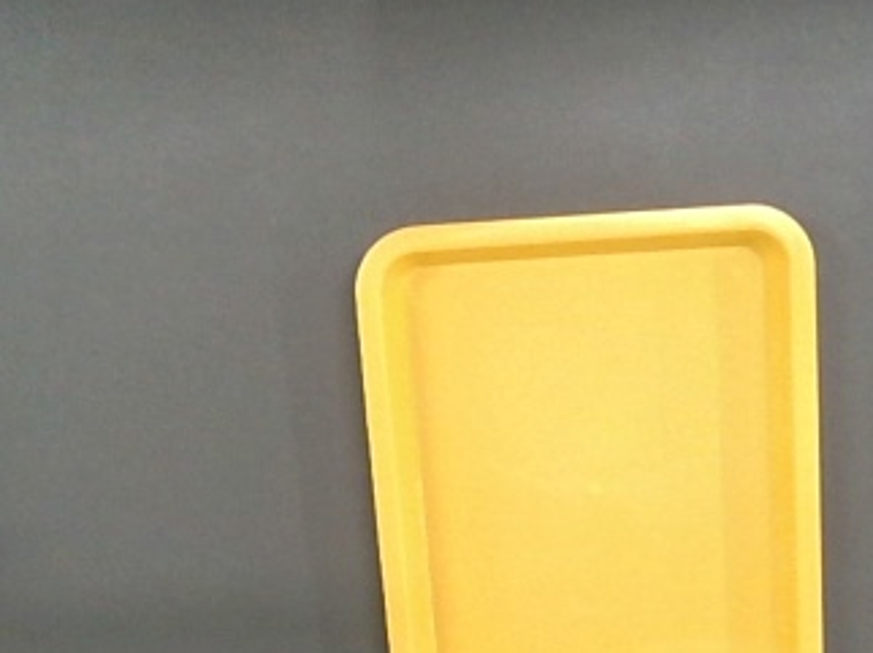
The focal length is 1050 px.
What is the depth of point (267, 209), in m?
0.63
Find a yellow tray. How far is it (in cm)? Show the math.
Location: (589, 386)
Edge pixels: (376, 501), (817, 471)
Span in the image = √((817 − 376)² + (501 − 471)²) = 442 px
Real span ≈ 26.5 cm
Distance from the camera = focal length × real span ÷ span in the image = 1050 × 26.5 ÷ 442 = 63.0 cm
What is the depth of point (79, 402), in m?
0.65
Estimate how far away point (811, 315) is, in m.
0.61
